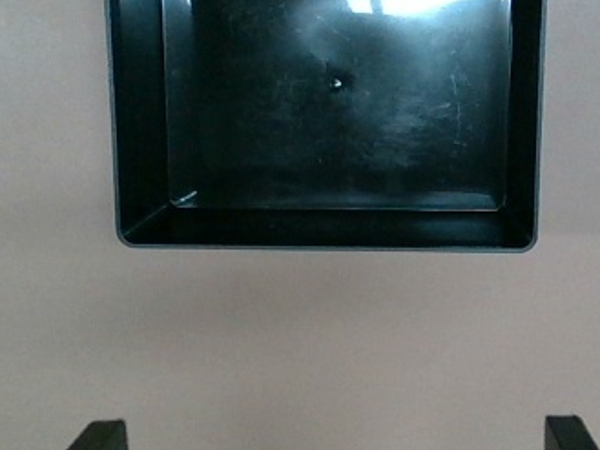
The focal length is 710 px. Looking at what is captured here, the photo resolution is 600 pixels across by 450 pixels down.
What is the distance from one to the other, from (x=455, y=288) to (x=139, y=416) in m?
0.323

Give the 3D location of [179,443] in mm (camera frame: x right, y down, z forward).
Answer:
(-112, 207, 706)

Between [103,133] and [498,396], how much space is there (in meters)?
0.432

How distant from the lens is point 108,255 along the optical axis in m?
0.672

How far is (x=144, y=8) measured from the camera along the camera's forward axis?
573 millimetres

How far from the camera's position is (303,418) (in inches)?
26.87

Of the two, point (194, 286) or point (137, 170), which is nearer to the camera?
point (137, 170)

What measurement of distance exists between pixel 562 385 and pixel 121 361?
0.412m

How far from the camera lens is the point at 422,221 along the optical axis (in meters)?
0.594

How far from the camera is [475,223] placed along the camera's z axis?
587 millimetres

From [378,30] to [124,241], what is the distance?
267 millimetres

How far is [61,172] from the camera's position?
0.660 metres

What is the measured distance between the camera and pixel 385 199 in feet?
2.039

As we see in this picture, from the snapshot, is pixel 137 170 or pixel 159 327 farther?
pixel 159 327

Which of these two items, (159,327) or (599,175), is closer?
(599,175)

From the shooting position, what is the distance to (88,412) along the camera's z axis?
711 mm

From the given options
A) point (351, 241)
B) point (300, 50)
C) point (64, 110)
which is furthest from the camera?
point (64, 110)

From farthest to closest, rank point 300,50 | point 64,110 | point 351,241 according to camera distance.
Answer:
1. point 64,110
2. point 300,50
3. point 351,241

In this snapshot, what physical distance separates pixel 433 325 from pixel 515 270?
0.090 meters

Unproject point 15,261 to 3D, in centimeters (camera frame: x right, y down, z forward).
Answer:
(-25.9, 3.2, 68.6)

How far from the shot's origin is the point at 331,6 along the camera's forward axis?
0.588 meters

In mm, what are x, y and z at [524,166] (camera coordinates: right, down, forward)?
(185, -48, 565)

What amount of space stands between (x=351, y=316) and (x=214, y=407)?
0.159 metres
